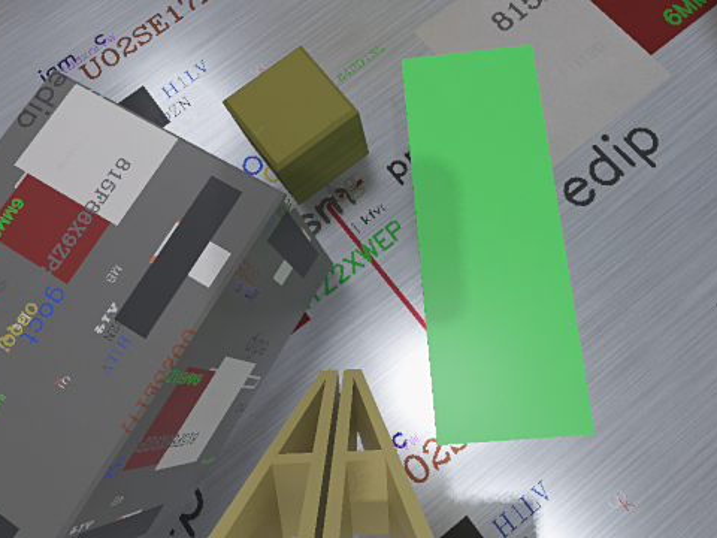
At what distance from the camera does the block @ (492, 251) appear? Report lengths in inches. 4.5 in
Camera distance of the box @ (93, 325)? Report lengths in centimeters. 10.4 cm
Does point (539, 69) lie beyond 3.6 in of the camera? yes
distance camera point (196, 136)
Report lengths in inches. 6.9 in
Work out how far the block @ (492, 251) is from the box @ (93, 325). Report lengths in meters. 0.079 m
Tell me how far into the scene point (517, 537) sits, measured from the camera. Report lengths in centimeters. 13.4 cm
